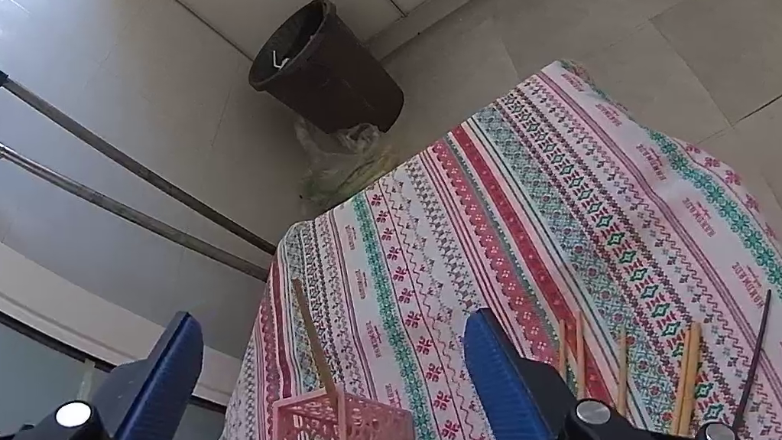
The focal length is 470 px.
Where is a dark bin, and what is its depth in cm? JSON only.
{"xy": [315, 66], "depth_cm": 94.5}
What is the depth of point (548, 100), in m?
0.45
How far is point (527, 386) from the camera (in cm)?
8.5
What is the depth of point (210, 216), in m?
0.81
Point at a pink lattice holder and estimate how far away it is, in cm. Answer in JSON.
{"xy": [315, 429], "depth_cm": 38.1}
